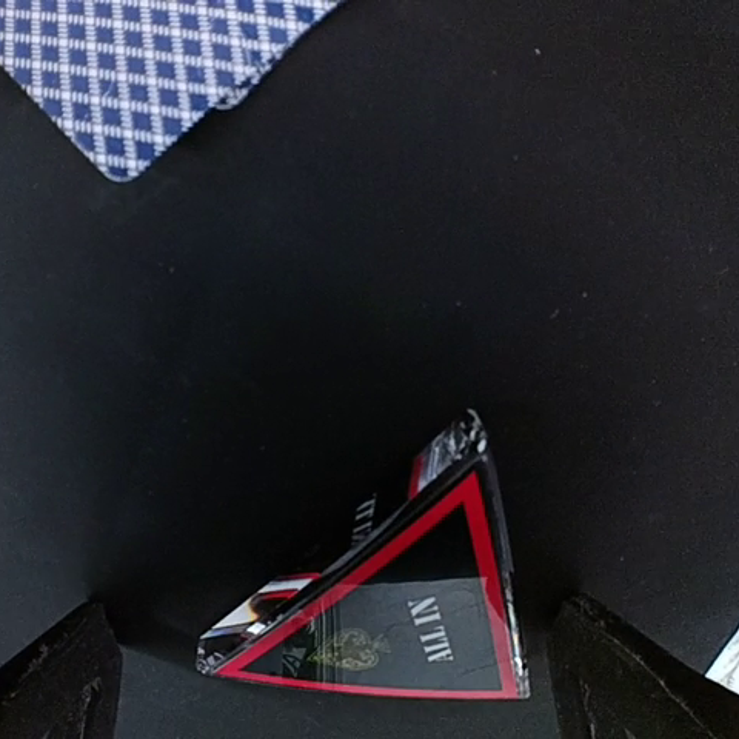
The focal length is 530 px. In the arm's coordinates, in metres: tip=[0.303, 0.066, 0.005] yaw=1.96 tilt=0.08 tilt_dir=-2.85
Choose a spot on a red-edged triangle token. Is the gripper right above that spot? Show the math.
Red-edged triangle token: pixel (401, 625)
Where the gripper would land: (334, 634)
Offset right in the image ~ 0.011 m
Offset up in the image ~ 0.012 m
Image right, in the arm's axes = (cos(yaw), sin(yaw)) = (cos(1.96), sin(1.96)) = (-0.379, 0.925)
Image up, in the arm's axes = (-sin(yaw), cos(yaw)) = (-0.925, -0.379)
Move = offset right * image right + offset up * image up = 0.011 * (-0.379, 0.925) + 0.012 * (-0.925, -0.379) = (-0.015, 0.006) m
Target = tip + move = (0.303, 0.066) + (-0.015, 0.006) = (0.288, 0.072) m
Length of the move = sqrt((-0.015)**2 + 0.006**2) = 0.016 m
Lined up (within 0.02 m)? 0.016 < 0.02, so yes
